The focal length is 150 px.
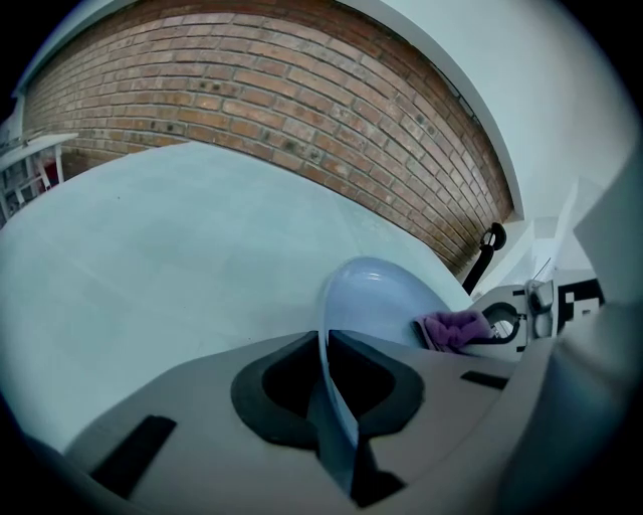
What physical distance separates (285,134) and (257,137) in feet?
0.33

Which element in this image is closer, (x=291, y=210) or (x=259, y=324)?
(x=259, y=324)

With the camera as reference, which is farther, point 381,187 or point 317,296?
point 381,187

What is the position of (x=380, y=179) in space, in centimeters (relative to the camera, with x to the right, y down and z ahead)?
(23.7, -31.6, 56.0)

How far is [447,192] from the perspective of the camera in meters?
0.60

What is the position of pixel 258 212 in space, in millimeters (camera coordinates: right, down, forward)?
(-99, -68, 220)

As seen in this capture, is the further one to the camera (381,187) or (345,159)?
(381,187)

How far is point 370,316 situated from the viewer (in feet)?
0.52

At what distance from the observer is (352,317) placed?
149mm

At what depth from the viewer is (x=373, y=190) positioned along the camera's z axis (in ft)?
1.93

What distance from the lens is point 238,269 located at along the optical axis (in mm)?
135

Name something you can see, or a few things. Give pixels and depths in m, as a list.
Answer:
- plate [376,302]: 0.174 m

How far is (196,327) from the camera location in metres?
0.08

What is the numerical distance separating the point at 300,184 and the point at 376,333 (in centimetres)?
43.5

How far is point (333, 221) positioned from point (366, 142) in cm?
39.6

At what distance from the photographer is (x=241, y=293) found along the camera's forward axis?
11.9cm

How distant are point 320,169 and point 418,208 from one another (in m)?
0.50

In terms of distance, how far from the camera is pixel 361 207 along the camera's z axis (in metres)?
0.57
